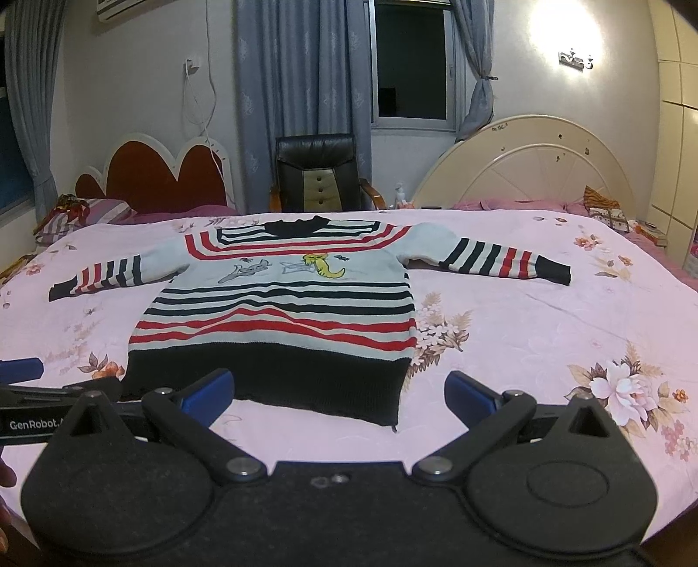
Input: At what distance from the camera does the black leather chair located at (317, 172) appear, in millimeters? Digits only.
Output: 1660
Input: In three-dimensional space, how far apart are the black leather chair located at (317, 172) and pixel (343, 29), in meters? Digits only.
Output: 0.902
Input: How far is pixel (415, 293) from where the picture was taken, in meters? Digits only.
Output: 0.481
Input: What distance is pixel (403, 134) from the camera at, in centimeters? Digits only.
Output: 182.3
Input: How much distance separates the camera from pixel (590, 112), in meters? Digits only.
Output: 1.516
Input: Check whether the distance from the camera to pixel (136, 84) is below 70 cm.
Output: nope
